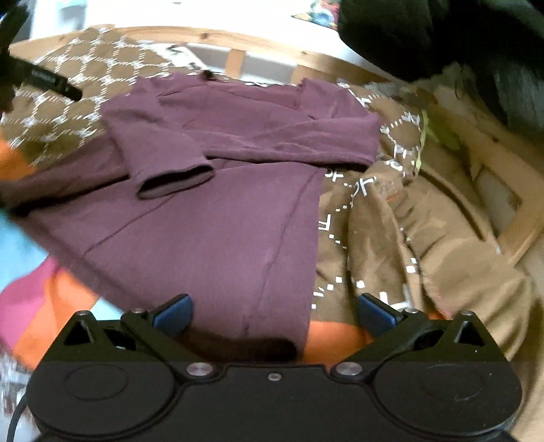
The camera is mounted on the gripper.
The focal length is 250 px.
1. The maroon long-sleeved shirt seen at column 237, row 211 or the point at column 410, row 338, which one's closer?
the point at column 410, row 338
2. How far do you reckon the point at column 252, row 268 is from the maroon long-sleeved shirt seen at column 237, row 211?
roughly 71 mm
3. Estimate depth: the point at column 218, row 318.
roughly 148 mm
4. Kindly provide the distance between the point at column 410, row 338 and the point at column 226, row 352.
roughly 99 mm
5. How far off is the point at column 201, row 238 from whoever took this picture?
roughly 201 mm
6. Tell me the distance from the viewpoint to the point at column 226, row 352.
roughly 130 mm
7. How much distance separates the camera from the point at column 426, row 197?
roughly 254 mm
